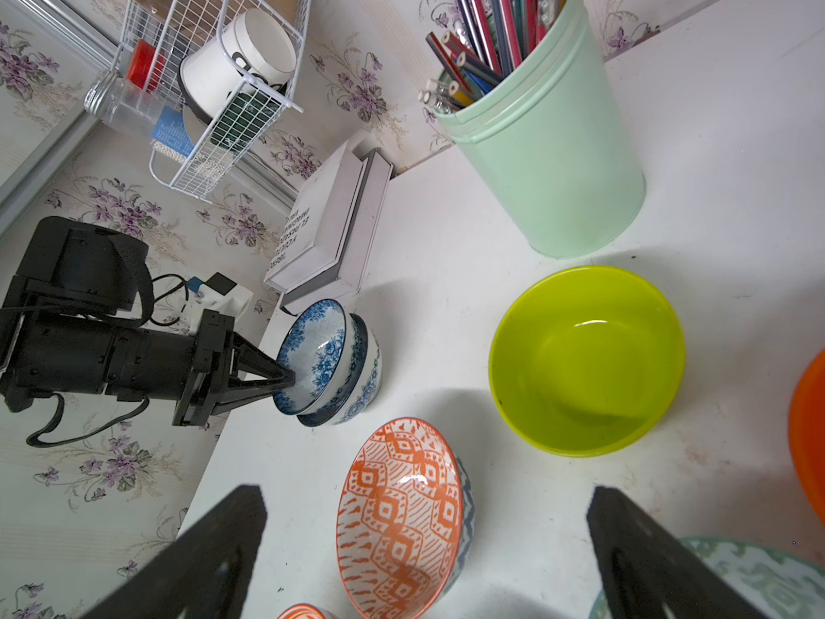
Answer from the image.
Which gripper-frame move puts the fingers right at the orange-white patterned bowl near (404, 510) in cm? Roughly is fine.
1 centimetre left, 17 centimetres down and 12 centimetres forward.
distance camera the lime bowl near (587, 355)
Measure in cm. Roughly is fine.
24 centimetres.
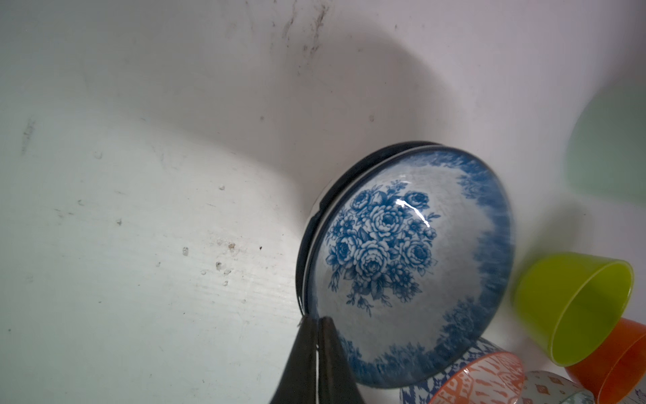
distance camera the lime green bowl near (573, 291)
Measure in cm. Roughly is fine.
20 centimetres.
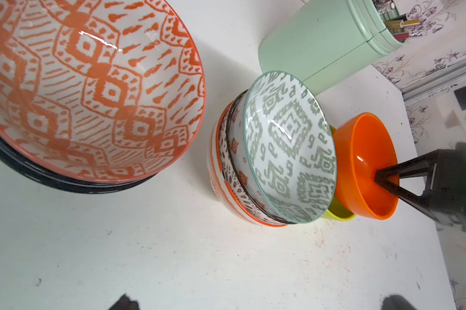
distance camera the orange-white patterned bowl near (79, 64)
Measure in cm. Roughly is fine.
19 centimetres.
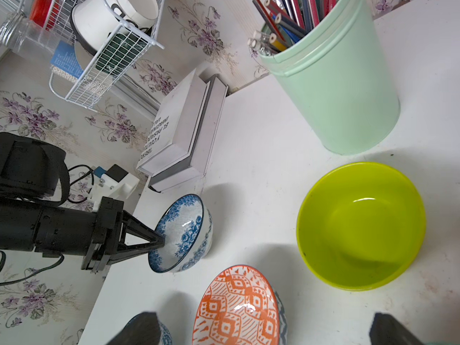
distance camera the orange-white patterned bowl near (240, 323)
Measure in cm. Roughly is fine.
28 centimetres.
